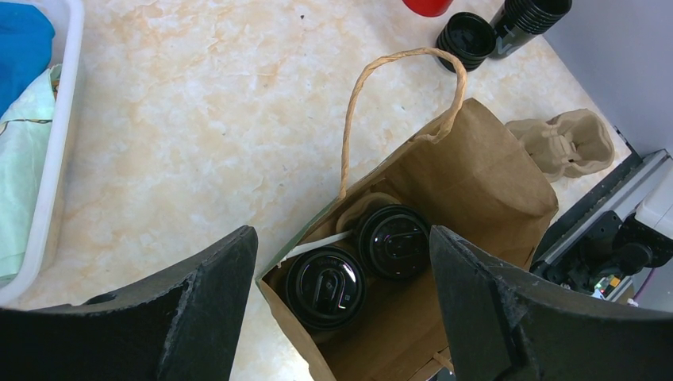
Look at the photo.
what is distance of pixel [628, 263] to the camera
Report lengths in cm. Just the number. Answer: 46.4
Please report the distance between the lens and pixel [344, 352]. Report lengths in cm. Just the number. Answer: 33.8
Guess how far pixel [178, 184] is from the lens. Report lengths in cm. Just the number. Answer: 45.7
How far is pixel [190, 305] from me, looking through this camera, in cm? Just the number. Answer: 8.7
